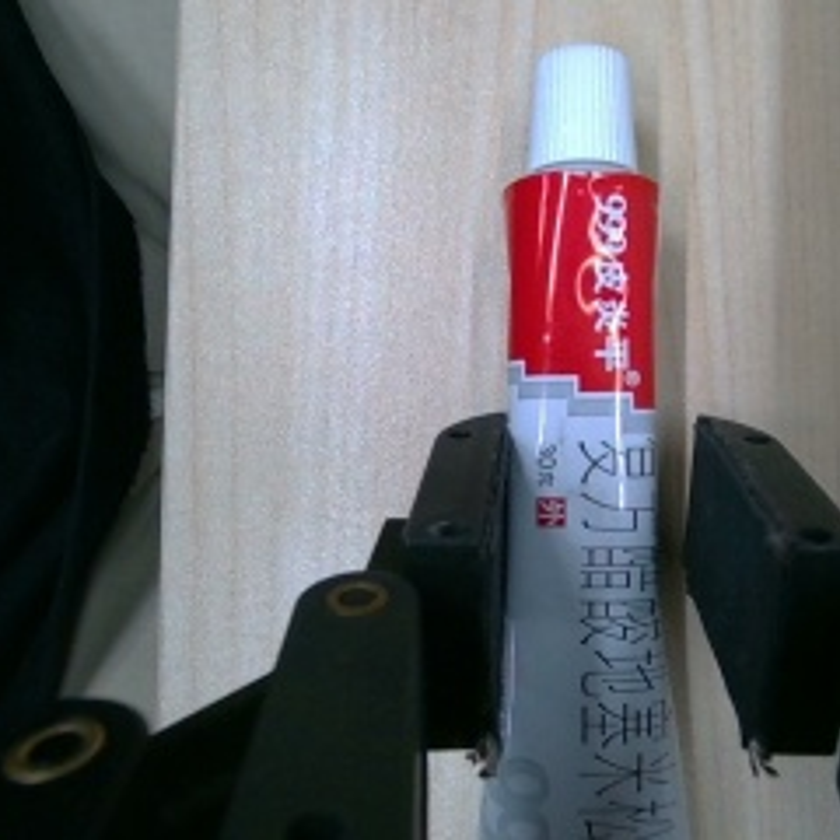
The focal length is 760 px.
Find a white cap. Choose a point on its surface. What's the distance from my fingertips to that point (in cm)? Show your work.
Where the fingertips would meet: pixel (584, 464), depth ≈ 11.2 cm
White cap: pixel (582, 92), depth ≈ 10.2 cm
Ahead = object depth - fingertip depth = 10.2 - 11.2 = -1.0 cm
Right of the fingertips ≈ -0.1 cm
Down from the fingertips ≈ -5.0 cm
Total distance = √(ahead² + right² + down²) = √((-1.0)² + (-0.1)² + (-5.0)²) = 5.1 cm
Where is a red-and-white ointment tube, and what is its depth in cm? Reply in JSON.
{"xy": [589, 782], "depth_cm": 9.7}
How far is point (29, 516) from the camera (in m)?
0.190
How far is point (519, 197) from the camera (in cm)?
10.0
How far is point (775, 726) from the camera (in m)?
0.072
